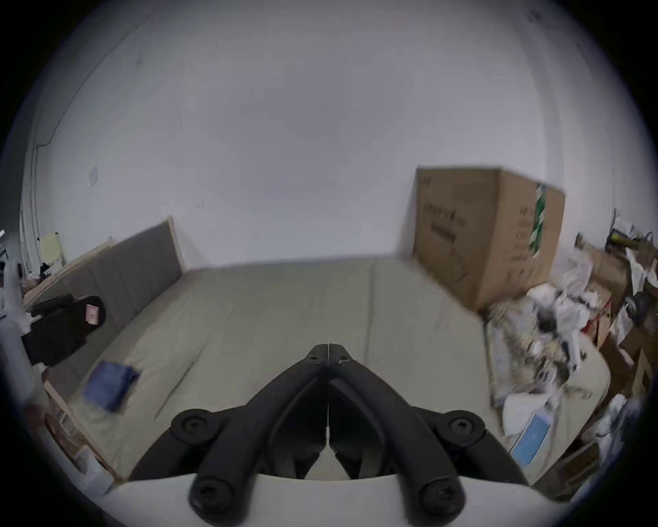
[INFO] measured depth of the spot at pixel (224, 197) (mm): 963
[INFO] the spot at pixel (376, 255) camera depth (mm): 1102
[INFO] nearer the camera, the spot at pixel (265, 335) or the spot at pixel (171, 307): spot at pixel (265, 335)
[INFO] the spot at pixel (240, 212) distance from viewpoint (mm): 1001
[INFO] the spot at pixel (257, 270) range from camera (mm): 1016
